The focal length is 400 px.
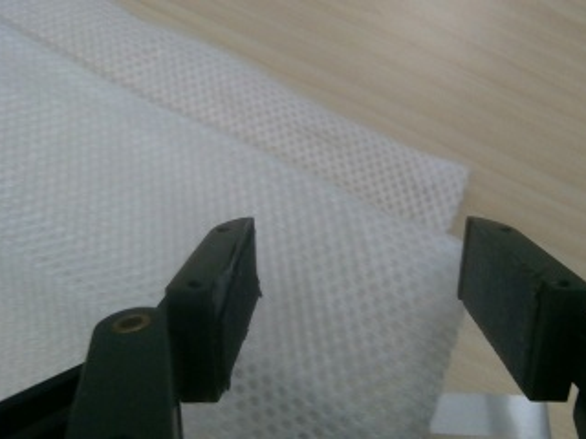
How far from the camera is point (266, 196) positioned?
0.550 feet

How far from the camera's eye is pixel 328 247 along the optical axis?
15.8 centimetres

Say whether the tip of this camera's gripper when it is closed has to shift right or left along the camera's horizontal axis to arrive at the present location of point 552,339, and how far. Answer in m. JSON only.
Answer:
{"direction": "right", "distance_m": 0.029}

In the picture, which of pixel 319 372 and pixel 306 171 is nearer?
pixel 319 372

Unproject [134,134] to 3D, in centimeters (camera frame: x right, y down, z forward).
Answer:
(-6.8, -3.7, 17.8)

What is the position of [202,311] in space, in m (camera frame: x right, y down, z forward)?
(-0.015, 0.016, 0.070)

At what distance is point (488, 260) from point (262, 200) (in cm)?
10.0

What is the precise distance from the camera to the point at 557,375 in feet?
0.226

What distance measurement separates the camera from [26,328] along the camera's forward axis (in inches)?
5.92

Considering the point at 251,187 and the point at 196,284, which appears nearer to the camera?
the point at 196,284

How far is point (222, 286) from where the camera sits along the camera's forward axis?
0.074 meters

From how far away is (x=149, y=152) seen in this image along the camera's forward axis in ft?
0.574

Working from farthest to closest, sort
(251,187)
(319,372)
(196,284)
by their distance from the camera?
1. (251,187)
2. (319,372)
3. (196,284)

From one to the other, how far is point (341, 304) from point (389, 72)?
0.383 feet

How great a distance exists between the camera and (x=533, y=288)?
0.069 metres

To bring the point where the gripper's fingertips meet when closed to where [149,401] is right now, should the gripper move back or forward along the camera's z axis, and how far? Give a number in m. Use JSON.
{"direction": "back", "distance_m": 0.059}

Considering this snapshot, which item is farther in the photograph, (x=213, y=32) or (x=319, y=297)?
(x=213, y=32)

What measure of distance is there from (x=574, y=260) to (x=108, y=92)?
0.715ft

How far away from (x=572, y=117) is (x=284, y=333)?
17.3cm

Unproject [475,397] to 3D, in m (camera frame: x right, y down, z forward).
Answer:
(0.068, 0.067, 0.144)

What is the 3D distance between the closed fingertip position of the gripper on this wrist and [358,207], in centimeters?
5.6

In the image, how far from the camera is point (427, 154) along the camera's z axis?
17.7cm

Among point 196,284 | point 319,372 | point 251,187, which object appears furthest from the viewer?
point 251,187

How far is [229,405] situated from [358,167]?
107 mm

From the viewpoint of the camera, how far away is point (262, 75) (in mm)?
190

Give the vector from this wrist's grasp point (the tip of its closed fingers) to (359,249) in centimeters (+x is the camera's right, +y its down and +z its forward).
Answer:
(0.9, 0.6, 4.6)
